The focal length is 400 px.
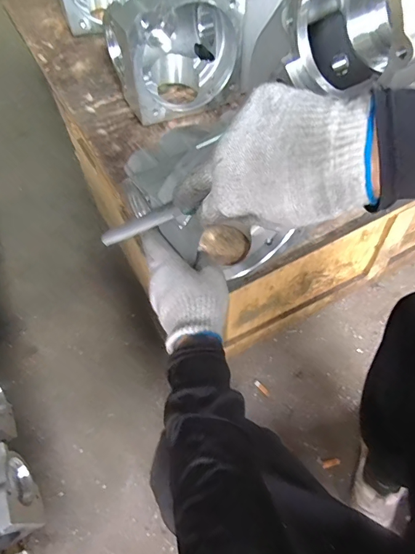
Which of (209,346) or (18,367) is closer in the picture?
(209,346)

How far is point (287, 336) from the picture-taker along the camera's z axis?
101.7 centimetres

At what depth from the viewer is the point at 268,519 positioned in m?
0.292

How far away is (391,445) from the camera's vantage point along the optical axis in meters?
0.608

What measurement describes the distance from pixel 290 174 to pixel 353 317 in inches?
34.54

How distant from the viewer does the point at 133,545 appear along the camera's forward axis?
792 mm

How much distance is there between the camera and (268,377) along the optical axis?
3.153ft

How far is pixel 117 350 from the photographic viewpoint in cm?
99.9

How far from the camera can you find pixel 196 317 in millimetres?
387

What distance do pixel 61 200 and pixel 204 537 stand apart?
112.5cm

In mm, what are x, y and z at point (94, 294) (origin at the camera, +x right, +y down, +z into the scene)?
(-298, 47, 1074)

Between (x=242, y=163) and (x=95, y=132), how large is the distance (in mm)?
515

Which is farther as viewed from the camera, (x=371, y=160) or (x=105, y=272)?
(x=105, y=272)

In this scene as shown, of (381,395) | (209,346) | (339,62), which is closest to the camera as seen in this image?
(209,346)

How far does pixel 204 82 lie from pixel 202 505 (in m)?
0.665

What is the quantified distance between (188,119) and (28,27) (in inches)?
17.69

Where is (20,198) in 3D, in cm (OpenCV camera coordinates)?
(-57.1, -23.7, 125.3)

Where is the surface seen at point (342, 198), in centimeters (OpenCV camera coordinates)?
(8.2, -4.7, 24.5)

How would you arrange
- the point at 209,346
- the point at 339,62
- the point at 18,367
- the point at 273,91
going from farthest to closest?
1. the point at 18,367
2. the point at 339,62
3. the point at 209,346
4. the point at 273,91

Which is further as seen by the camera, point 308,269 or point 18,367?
point 18,367

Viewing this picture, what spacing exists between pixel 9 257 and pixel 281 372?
0.803 m

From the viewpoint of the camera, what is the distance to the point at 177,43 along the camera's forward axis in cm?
71.9

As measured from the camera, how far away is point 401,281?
3.580ft
